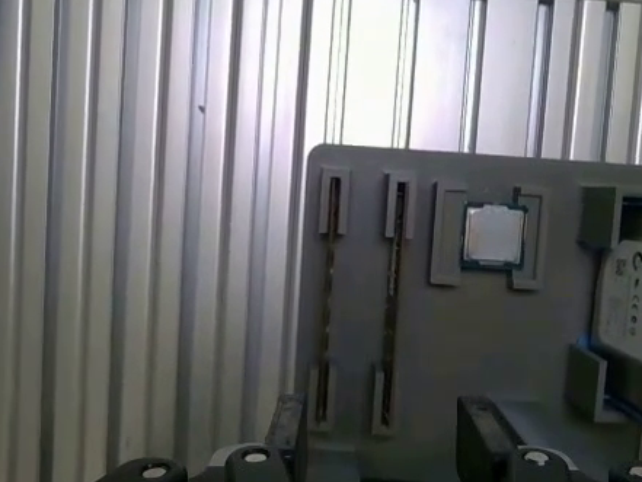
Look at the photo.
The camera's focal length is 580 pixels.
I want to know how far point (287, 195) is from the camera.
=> 13.1 in
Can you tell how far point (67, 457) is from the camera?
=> 13.7 in
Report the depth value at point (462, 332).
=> 13.1 in
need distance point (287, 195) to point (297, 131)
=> 1.5 in
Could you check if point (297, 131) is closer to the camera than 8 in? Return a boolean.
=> false
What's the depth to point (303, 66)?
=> 12.9 in
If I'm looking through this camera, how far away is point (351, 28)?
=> 12.9 in
